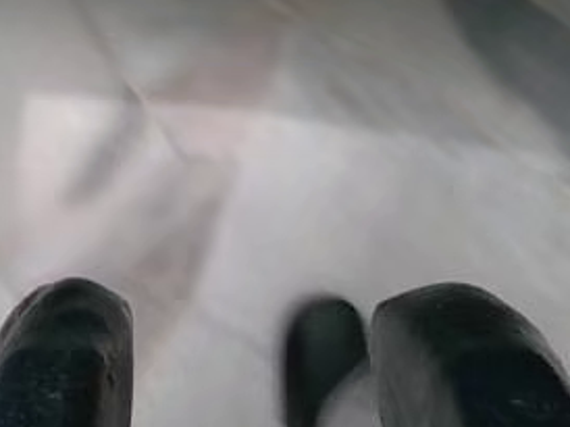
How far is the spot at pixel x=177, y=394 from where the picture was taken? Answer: 0.625 m.
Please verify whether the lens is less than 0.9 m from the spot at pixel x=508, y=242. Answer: Yes.
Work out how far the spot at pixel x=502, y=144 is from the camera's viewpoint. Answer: 0.658 m.
